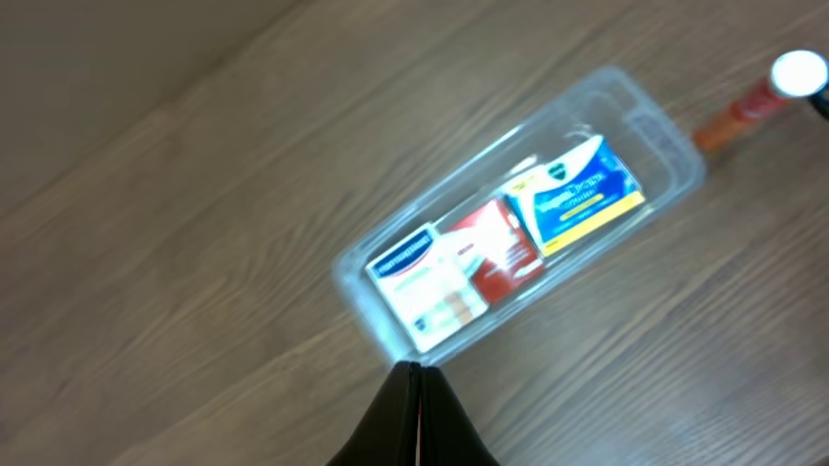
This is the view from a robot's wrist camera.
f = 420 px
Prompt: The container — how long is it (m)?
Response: approx. 0.322 m

